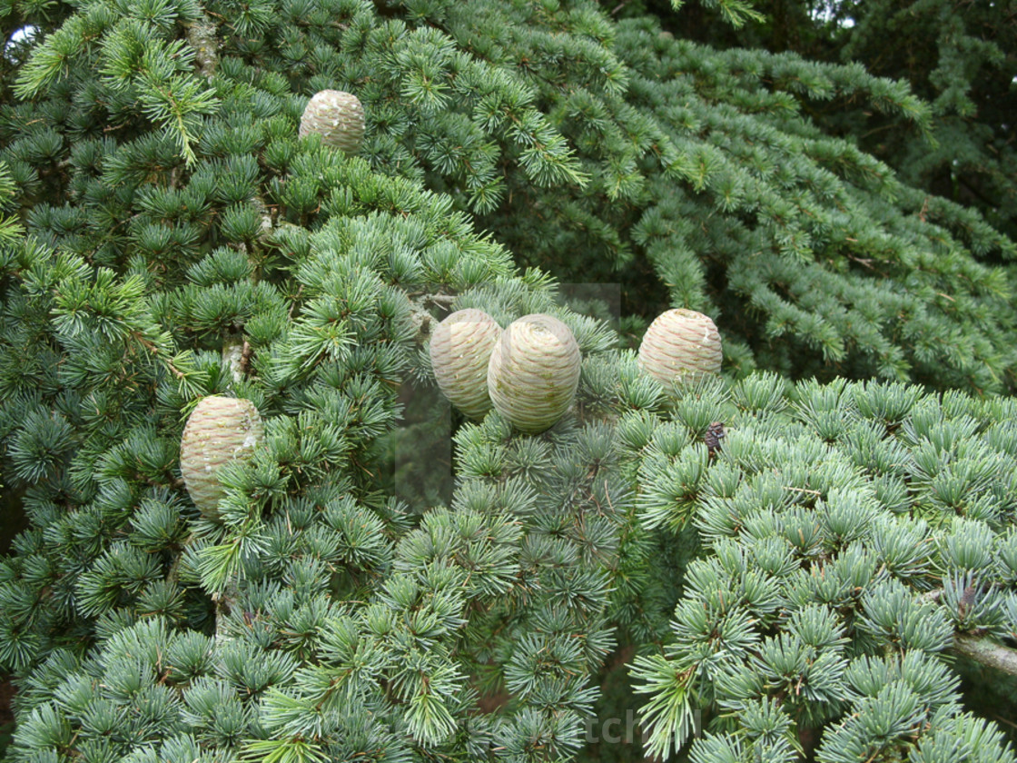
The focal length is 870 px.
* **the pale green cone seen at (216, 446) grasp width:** 2 inches
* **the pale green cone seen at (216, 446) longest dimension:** 3 inches
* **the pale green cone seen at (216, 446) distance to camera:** 24 inches
